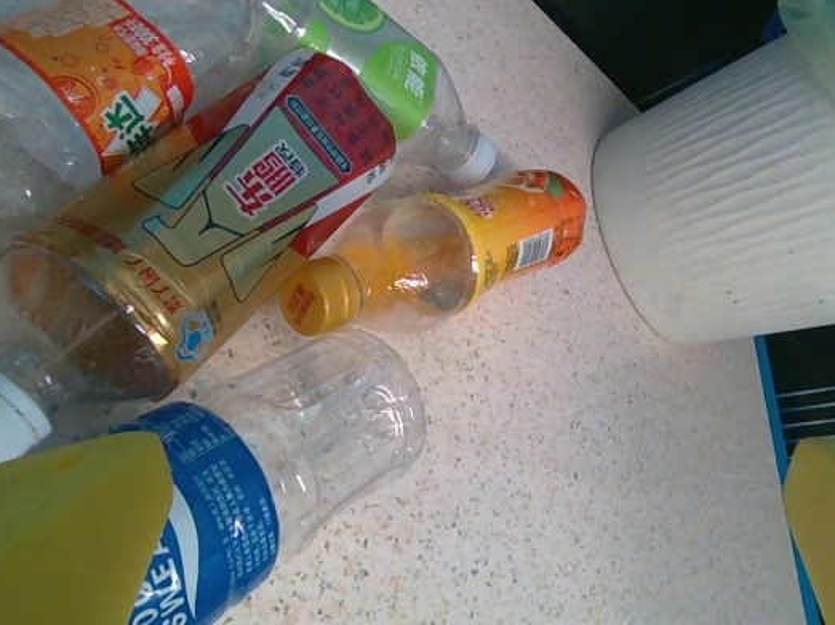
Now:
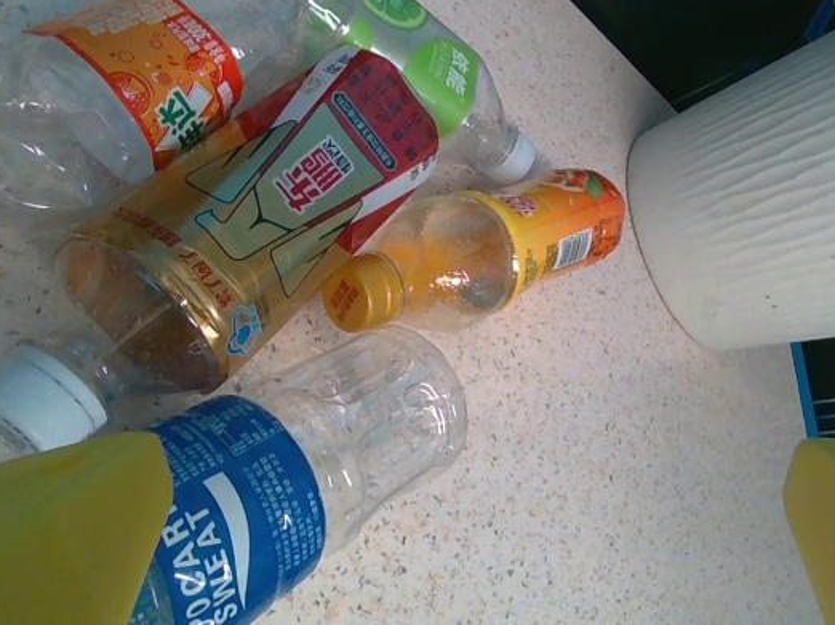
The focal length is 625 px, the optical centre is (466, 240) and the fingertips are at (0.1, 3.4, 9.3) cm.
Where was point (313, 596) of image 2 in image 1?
[272, 602]
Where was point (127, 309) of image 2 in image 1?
[72, 317]
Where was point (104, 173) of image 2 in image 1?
[49, 179]
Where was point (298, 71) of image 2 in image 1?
[251, 74]
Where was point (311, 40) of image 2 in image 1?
[268, 43]
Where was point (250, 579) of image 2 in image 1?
[200, 587]
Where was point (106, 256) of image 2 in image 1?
[49, 264]
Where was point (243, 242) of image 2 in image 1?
[193, 247]
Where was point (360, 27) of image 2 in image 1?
[316, 30]
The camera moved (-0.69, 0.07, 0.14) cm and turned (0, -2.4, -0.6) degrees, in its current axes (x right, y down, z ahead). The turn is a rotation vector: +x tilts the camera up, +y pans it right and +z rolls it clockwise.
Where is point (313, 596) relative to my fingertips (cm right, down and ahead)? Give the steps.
In image 1: (272, 602)
Lens distortion: small, but the parallax is too slight for a reliable depth
Depth ~ 23.4 cm
Right of the camera ~ -5.8 cm
Down from the camera ~ 13.5 cm
Offset = (right, down, depth) - fingertips = (-5.8, 13.5, 23.4) - (0.1, 3.4, 9.3) = (-5.9, 10.1, 14.1) cm
Between the fingers? no
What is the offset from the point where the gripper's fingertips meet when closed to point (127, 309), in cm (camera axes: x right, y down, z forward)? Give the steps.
In image 1: (72, 317)
Lens distortion: small, but the parallax is too slight for a reliable depth
Depth ~ 17.5 cm
Right of the camera = (x - centre x) * depth / focal length = (127 - 466) * 17.5 / 625 = -9.5 cm
Down from the camera = (y - centre y) * depth / focal length = (309 - 240) * 17.5 / 625 = 1.9 cm
Offset = (right, down, depth) - fingertips = (-9.5, 1.9, 17.5) - (0.1, 3.4, 9.3) = (-9.6, -1.5, 8.2) cm
Between the fingers? no
